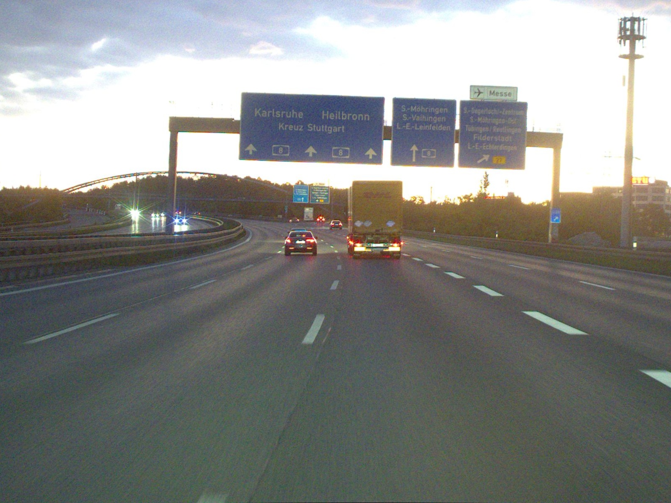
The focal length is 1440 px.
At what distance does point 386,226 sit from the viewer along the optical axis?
71386 mm

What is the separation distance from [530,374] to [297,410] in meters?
4.09

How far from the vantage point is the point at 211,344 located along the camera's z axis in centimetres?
1923

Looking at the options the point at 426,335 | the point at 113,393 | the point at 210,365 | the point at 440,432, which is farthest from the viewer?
the point at 426,335

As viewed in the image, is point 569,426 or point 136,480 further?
point 569,426

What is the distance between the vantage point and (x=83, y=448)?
1012 cm

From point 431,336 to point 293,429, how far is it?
30.8 ft

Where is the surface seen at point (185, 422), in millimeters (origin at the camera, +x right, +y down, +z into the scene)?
(-1186, 1347, 11416)

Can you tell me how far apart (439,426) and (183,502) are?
11.6ft

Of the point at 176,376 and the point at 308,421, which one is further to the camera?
the point at 176,376

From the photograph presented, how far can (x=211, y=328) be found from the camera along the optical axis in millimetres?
22105

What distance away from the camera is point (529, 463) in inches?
373

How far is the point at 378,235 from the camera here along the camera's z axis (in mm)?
71624

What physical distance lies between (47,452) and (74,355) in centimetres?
748

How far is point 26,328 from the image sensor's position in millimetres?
21816

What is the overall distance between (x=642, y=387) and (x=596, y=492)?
5782 millimetres

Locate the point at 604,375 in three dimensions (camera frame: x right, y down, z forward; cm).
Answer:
(286, 131, 1522)

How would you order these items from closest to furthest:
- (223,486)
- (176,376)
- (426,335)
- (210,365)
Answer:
1. (223,486)
2. (176,376)
3. (210,365)
4. (426,335)

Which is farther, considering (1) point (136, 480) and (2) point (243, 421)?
(2) point (243, 421)

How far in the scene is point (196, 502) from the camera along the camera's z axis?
8073 millimetres

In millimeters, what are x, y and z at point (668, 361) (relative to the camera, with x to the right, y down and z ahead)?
(3951, 1294, 16987)

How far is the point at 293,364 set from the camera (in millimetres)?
16293

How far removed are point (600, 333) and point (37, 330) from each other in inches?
329
